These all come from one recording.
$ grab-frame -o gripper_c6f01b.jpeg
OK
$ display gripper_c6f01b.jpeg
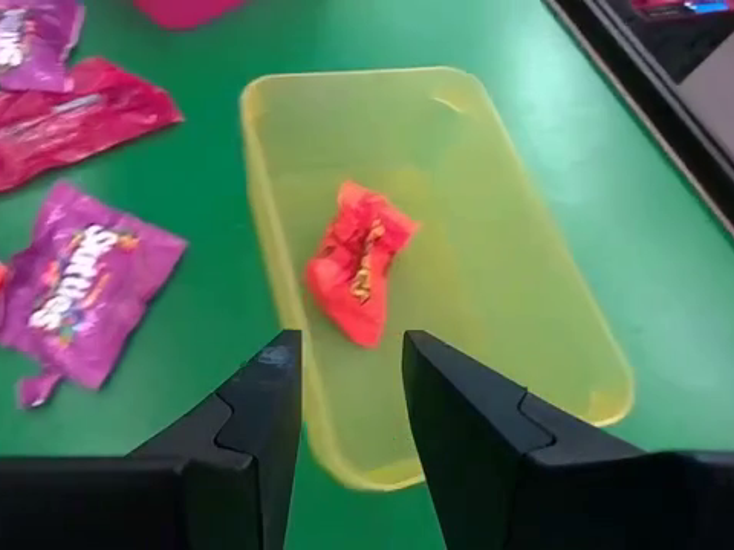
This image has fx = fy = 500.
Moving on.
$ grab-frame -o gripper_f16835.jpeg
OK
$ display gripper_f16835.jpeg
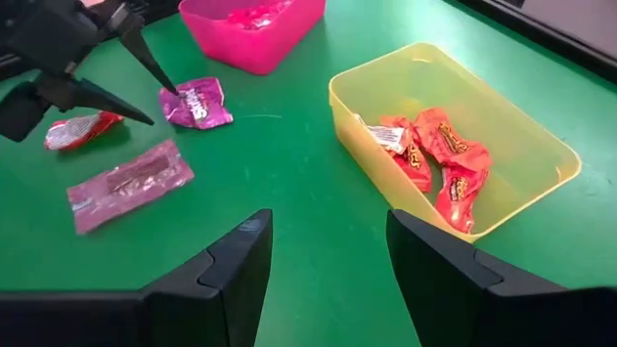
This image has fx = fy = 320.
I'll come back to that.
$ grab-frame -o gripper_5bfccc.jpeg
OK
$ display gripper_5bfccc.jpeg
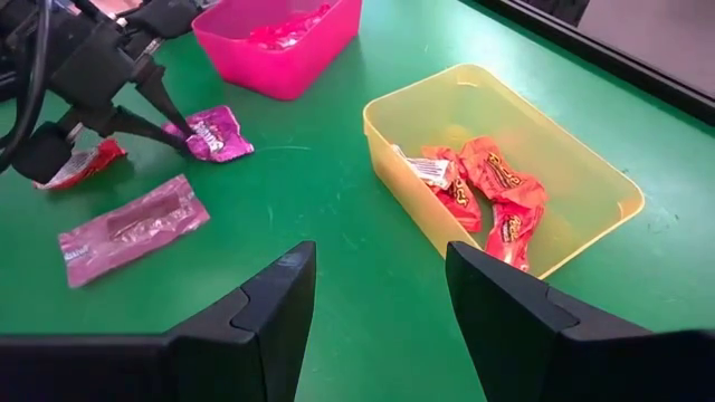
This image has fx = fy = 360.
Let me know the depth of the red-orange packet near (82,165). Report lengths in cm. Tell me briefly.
33.5 cm.

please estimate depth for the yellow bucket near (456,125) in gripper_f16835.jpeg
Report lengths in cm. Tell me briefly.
Approximately 32.9 cm.

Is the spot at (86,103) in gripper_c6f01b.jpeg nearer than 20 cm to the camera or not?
Nope.

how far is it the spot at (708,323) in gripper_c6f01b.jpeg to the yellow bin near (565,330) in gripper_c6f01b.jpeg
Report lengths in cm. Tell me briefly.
About 15.0 cm, straight-line.

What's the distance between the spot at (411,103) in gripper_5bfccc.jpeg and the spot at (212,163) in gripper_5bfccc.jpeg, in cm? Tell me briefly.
About 19.7 cm.

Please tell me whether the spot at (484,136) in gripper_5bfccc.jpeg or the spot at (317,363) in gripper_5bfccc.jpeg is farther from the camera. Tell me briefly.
The spot at (484,136) in gripper_5bfccc.jpeg, it's more distant.

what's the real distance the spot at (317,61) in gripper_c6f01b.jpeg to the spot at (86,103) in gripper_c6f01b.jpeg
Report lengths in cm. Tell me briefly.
roughly 15.0 cm

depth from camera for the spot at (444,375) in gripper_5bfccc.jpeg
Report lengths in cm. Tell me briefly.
Maybe 24.1 cm.

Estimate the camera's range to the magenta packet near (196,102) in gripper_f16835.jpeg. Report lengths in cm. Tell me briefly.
Its depth is about 36.0 cm.

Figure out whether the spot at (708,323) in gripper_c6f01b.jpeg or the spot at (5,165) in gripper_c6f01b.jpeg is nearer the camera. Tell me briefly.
The spot at (5,165) in gripper_c6f01b.jpeg is closer to the camera.

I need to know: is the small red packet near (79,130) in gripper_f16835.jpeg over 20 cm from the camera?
Yep.

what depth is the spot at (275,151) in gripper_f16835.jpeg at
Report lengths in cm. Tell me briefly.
Its depth is about 33.3 cm.

